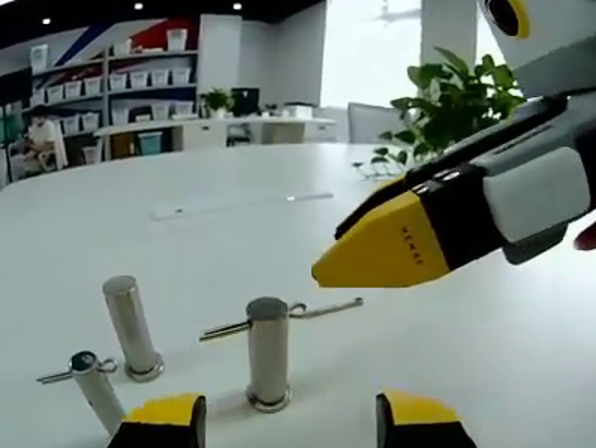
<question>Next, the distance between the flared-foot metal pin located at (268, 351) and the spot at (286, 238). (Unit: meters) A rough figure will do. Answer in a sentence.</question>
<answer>distance from the flared-foot metal pin located at (268, 351) to the spot at (286, 238) is roughly 0.23 m</answer>
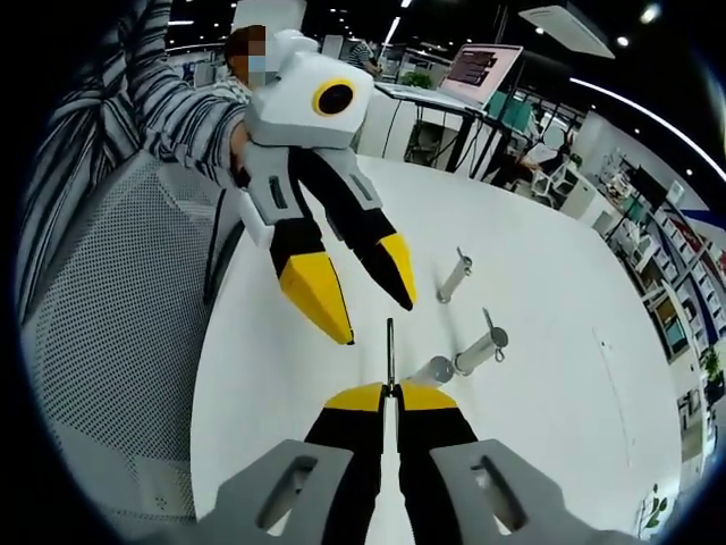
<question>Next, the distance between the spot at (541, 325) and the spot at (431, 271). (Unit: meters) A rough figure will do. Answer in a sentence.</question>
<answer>distance from the spot at (541, 325) to the spot at (431, 271) is roughly 0.18 m</answer>
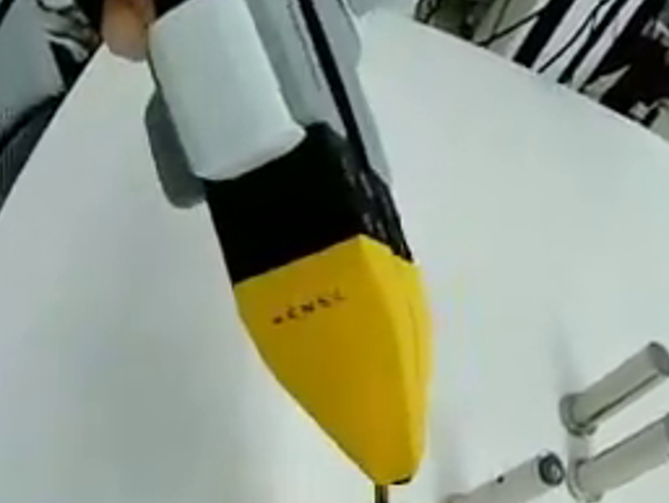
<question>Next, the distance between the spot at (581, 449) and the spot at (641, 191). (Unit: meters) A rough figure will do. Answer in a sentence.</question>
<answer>distance from the spot at (581, 449) to the spot at (641, 191) is roughly 0.32 m</answer>
